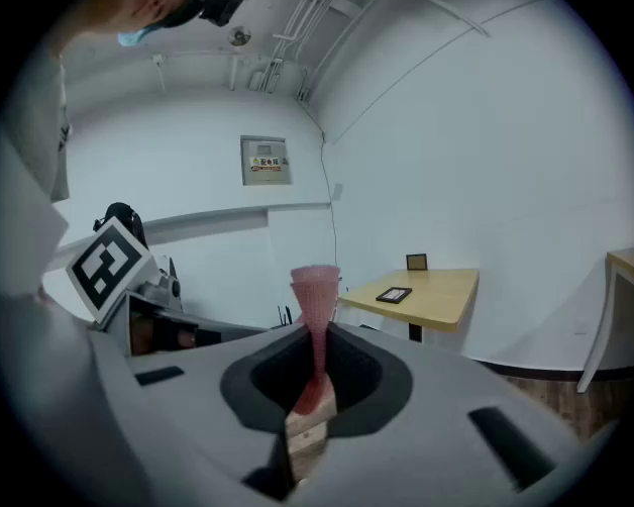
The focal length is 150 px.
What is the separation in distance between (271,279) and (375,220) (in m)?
1.03

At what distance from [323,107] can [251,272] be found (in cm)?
200.6

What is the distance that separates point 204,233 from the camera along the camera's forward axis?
3.561 ft

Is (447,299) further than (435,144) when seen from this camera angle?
No

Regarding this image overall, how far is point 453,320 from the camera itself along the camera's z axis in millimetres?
327

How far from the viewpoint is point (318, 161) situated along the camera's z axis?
1480mm

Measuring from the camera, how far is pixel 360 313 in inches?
60.78

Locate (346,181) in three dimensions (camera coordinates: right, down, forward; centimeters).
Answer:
(28.9, -70.3, 138.1)

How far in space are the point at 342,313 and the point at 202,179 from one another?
5.905 ft

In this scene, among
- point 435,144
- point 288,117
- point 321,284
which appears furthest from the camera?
point 288,117

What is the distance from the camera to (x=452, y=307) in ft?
1.29

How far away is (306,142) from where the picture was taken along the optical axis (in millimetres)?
1433

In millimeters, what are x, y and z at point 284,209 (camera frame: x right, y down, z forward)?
(-299, -399, 1337)

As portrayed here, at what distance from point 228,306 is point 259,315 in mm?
278

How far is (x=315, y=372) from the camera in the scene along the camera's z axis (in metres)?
0.09

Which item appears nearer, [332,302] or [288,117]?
[332,302]

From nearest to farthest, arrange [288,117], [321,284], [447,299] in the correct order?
1. [321,284]
2. [447,299]
3. [288,117]

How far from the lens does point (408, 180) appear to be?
884mm

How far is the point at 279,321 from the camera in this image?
1.31 m

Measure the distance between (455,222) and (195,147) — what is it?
6.603ft

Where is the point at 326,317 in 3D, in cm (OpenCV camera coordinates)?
(0.6, 4.3, 9.8)

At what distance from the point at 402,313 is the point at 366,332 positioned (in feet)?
1.65

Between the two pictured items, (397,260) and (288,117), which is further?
(288,117)
